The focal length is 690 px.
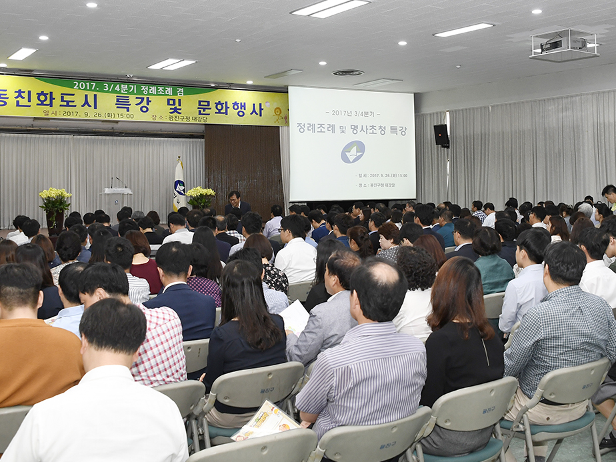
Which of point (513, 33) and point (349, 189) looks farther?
point (349, 189)

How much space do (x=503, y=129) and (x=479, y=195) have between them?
1588 millimetres

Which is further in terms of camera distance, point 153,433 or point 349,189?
point 349,189

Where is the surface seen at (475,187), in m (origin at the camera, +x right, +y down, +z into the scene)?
(3.82, -0.99, 15.69)

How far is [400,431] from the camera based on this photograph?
254cm

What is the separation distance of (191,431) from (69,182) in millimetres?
11869

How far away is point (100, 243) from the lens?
5.43 meters

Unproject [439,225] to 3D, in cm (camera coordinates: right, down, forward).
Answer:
(174, -8, 908)

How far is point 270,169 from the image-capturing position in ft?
50.6

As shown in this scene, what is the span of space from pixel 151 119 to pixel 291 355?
11.1 metres

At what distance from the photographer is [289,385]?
10.6 ft

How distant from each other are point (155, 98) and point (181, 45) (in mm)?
3279

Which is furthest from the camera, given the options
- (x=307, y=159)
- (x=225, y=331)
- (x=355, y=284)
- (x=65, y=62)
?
(x=307, y=159)

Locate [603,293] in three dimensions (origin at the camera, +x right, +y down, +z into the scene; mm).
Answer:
(1968, 414, 4536)

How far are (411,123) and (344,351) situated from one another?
14181 millimetres

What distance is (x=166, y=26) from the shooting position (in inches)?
375

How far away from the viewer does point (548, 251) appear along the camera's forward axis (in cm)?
340

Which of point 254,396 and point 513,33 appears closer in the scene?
point 254,396

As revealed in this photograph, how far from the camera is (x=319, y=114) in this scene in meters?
15.1

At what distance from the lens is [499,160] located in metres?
15.1

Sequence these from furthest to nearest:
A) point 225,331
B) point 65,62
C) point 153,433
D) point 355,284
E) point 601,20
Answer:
point 65,62 > point 601,20 > point 225,331 > point 355,284 > point 153,433

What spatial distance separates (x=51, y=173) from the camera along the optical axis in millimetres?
14122

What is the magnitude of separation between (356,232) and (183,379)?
11.0ft
